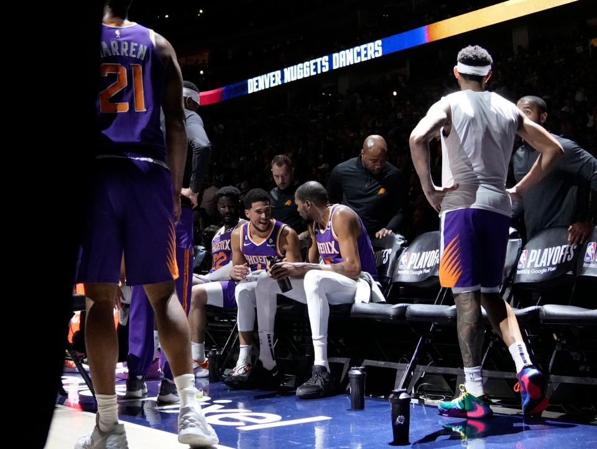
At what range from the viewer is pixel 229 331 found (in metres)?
6.41

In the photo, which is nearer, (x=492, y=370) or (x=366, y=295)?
(x=492, y=370)

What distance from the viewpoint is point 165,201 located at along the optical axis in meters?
2.49

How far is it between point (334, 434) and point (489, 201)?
54.1 inches

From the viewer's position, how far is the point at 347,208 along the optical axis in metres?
4.81

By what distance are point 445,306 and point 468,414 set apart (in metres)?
0.61

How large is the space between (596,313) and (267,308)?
2.28 metres

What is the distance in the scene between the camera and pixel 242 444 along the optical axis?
3014 mm

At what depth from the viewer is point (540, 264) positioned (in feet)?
13.3

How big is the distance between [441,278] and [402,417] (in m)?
0.85

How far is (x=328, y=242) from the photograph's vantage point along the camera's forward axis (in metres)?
4.86

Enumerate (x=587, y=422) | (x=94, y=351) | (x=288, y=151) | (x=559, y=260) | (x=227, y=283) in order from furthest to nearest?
(x=288, y=151)
(x=227, y=283)
(x=559, y=260)
(x=587, y=422)
(x=94, y=351)

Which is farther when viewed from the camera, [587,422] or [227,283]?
[227,283]

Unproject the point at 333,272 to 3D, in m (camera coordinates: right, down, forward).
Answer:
(0.24, 0.32, 4.59)

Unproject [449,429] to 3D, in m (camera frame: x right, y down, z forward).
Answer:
(0.71, 0.96, 3.21)

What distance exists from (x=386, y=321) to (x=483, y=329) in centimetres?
79

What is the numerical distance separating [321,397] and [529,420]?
1.32 metres

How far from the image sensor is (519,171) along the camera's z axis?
189 inches

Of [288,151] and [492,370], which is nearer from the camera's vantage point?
[492,370]

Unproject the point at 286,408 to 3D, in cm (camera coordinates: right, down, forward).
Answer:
(-7, 105, 391)

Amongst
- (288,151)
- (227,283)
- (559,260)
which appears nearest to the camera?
(559,260)

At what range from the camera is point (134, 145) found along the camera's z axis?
247cm

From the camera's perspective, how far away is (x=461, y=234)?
3.43 meters
